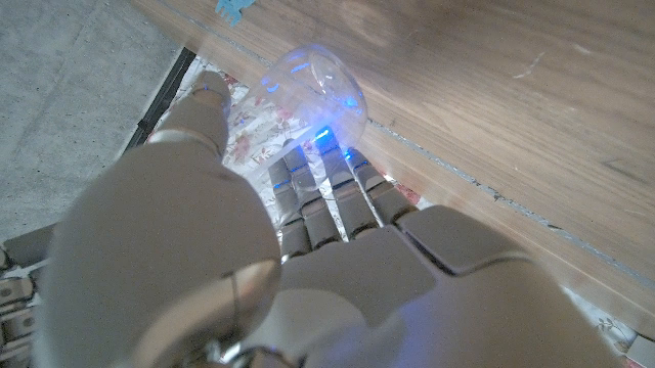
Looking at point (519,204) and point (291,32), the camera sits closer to point (291,32).
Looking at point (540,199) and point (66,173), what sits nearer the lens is point (540,199).
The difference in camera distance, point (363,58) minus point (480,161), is -3.3 centimeters.
